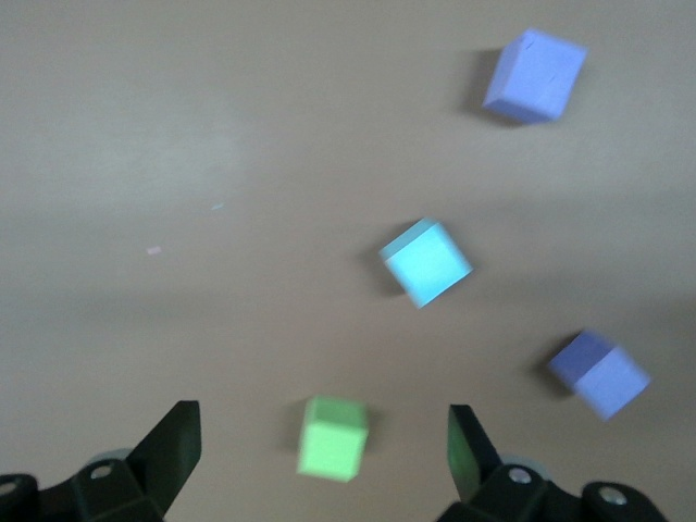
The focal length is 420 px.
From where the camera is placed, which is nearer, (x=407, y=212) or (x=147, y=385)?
(x=407, y=212)

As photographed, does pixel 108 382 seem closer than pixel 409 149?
No

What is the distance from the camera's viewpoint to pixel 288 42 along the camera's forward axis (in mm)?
425

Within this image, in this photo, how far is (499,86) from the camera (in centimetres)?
39.9

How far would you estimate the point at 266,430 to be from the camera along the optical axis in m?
0.514

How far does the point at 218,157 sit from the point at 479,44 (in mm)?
295

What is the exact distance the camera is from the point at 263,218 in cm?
46.1

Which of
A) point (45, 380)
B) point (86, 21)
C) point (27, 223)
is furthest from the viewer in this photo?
point (45, 380)

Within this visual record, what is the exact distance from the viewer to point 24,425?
506 millimetres

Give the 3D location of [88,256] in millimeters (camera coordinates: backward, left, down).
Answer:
(-465, 292, -11)

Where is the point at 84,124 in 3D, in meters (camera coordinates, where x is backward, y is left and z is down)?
(-0.437, 0.279, -0.148)

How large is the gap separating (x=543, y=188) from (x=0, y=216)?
1.945 feet

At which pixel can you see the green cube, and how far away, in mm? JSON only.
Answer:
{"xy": [334, 438], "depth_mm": 450}

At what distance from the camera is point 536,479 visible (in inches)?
4.07

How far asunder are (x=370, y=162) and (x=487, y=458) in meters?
0.373

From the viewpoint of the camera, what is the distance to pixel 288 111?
0.438 meters

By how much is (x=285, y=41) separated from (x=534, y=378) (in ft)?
1.546

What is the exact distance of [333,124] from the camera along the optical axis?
442mm
